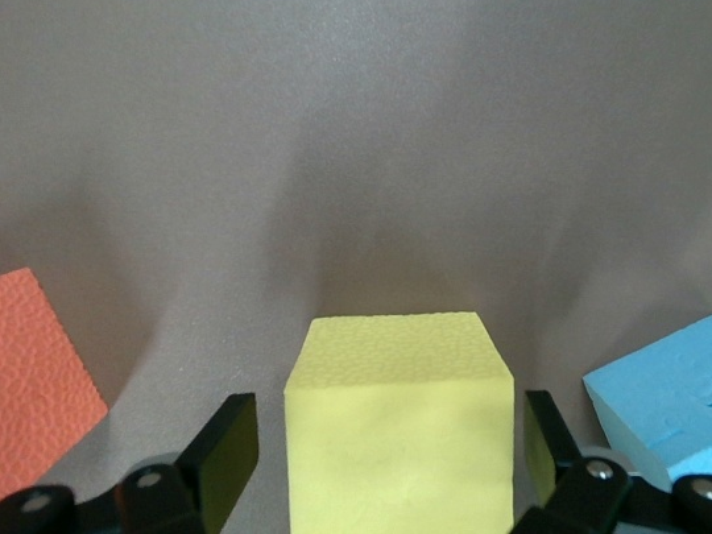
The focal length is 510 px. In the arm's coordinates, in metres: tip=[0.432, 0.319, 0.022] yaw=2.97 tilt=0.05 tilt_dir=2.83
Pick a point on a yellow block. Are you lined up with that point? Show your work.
Yellow block: at (401, 421)
Where the gripper would land: (390, 405)
Error right in the picture ≈ 0.004 m
Error up in the picture ≈ 0.014 m (as if seen from straight overhead; perspective puts the point's pixel below the landing spot)
Picture right, in the arm's axes = (cos(yaw), sin(yaw)) = (cos(2.97), sin(2.97)) = (-0.985, 0.171)
Picture up, in the arm's axes = (-sin(yaw), cos(yaw)) = (-0.171, -0.985)
Move = error right · picture right + error up · picture up = 0.004 · (-0.985, 0.171) + 0.014 · (-0.171, -0.985) = (-0.006, -0.013) m
Target = tip + move = (0.432, 0.319) + (-0.006, -0.013) = (0.426, 0.306) m
Distance to move = √((-0.006)² + (-0.013)²) = 0.014 m
Lined up (within 0.02 m)? 0.014 < 0.02, so yes
